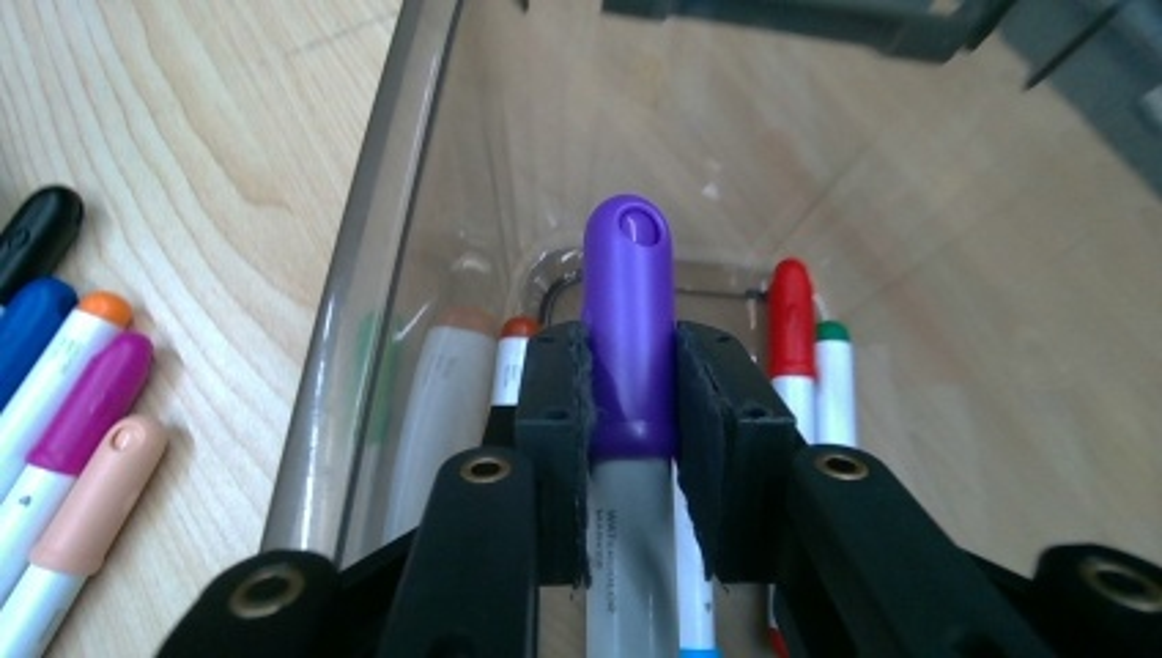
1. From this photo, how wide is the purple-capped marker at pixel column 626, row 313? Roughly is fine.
16 millimetres.
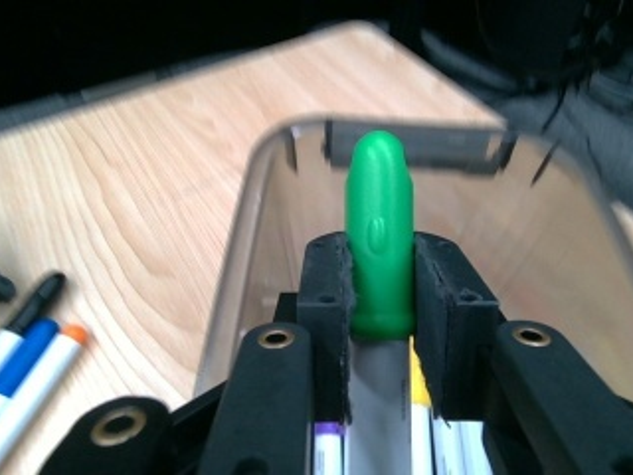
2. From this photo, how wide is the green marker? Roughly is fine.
15 millimetres.
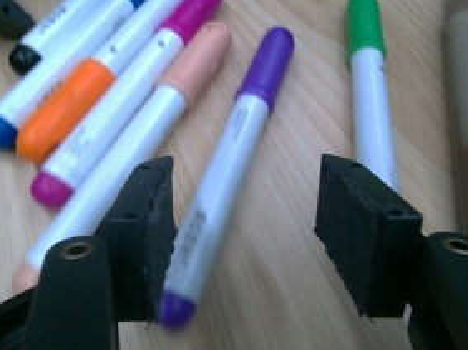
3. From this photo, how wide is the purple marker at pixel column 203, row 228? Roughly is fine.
14 millimetres.
